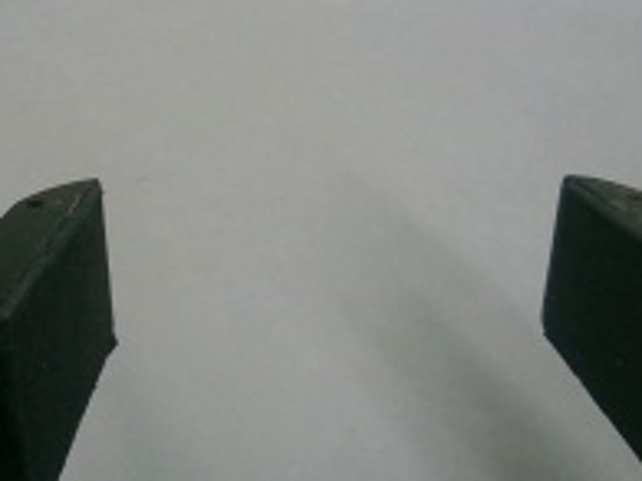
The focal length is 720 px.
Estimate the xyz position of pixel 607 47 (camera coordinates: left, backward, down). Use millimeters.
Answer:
(-69, -177, -47)

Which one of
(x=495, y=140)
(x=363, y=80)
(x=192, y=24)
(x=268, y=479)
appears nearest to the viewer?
(x=268, y=479)

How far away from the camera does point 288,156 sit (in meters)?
0.189

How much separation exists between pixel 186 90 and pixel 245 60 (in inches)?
0.78

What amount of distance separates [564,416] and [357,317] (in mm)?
47

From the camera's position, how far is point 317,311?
163 millimetres

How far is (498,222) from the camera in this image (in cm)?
16.1

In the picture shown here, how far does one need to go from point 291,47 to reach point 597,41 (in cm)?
8.2

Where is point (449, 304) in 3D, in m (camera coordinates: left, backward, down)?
(-0.027, -0.154, 0.014)

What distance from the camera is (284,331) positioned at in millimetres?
162

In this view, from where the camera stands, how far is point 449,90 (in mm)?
184

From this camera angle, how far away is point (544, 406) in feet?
0.454

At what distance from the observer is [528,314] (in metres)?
0.149

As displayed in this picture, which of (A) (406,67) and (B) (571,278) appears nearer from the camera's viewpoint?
(B) (571,278)

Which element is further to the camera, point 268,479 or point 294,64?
point 294,64

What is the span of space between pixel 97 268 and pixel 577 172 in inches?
4.35

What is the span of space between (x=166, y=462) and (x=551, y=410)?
8.1 cm

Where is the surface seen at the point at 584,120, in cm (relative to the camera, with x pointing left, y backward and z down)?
(-6.0, -16.8, -2.8)

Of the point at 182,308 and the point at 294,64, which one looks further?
the point at 294,64

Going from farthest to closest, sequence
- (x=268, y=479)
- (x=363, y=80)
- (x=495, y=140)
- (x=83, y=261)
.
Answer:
(x=363, y=80)
(x=495, y=140)
(x=268, y=479)
(x=83, y=261)

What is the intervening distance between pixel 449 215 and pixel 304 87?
6.1 centimetres

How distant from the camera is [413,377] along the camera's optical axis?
14.9cm

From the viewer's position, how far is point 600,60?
17.5 centimetres
